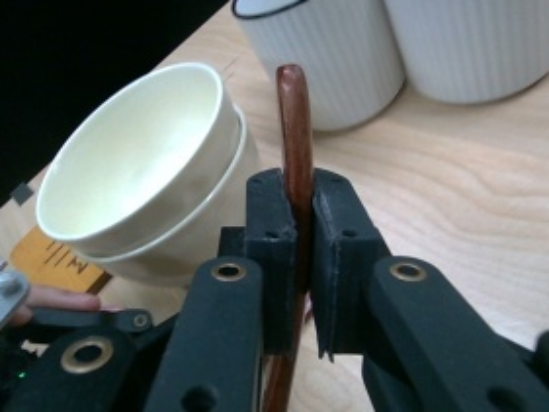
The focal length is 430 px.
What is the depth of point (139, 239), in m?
0.190
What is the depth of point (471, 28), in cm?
20.6
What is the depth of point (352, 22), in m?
0.233
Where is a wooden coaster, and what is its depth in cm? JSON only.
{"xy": [42, 258], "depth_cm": 34.7}
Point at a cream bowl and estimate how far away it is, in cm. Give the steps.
Position in the image: (161, 264)
Edges: (123, 276), (257, 153)
Apparent size = sqrt((257 - 123)^2 + (276 - 153)^2) = 182 px
True size ≈ 9.4 cm
Distance from the camera = focal length * true size / apparent size = 430 * 9.4 / 182 = 22.2 cm
